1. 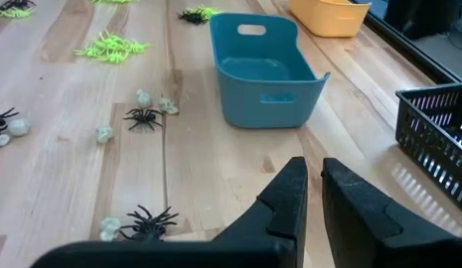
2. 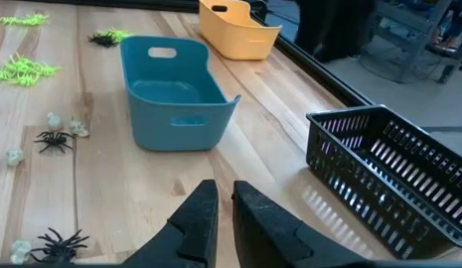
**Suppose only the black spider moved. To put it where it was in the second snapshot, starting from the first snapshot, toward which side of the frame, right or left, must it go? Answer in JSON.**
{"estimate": "left"}

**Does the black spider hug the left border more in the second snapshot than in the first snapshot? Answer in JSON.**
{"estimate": "yes"}

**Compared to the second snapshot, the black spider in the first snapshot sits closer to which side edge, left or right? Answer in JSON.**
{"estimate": "right"}

